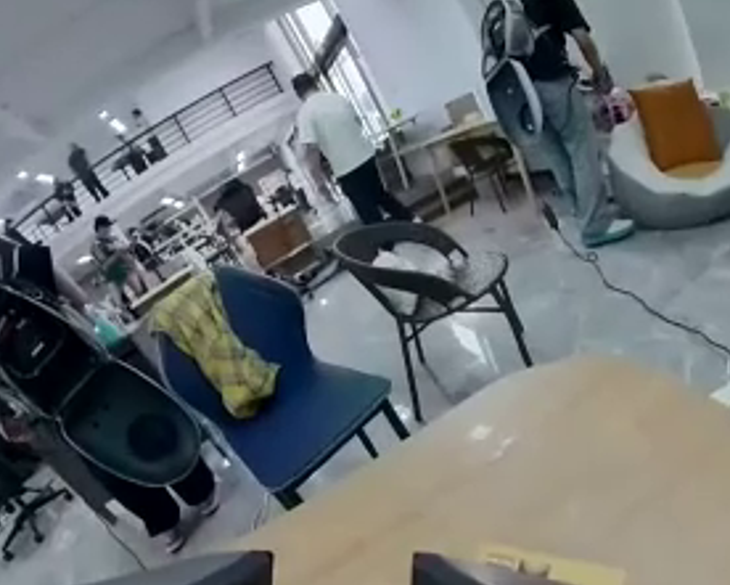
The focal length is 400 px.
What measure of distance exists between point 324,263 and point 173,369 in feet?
10.13

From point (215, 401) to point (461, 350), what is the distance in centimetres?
107.5

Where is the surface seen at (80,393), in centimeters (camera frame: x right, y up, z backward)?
(-94.7, -30.3, -113.3)

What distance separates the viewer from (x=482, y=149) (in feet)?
10.16

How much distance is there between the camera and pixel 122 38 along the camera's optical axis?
10.040ft

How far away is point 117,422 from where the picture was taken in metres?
1.19

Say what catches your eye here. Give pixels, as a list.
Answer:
- book [548,573]

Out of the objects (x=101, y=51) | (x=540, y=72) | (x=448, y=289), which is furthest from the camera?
(x=101, y=51)

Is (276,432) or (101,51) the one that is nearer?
(276,432)

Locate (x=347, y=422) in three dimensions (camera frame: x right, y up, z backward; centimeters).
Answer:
(-3.8, -29.1, -87.1)

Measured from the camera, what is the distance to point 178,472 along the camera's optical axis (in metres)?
1.20

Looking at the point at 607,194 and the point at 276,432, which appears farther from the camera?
the point at 607,194

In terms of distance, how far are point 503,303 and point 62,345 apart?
141.7 centimetres

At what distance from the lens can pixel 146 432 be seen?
4.022 ft

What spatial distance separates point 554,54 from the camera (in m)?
1.78

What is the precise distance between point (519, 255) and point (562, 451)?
1940 mm

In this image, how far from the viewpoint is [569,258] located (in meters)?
1.98

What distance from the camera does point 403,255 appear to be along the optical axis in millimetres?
1544
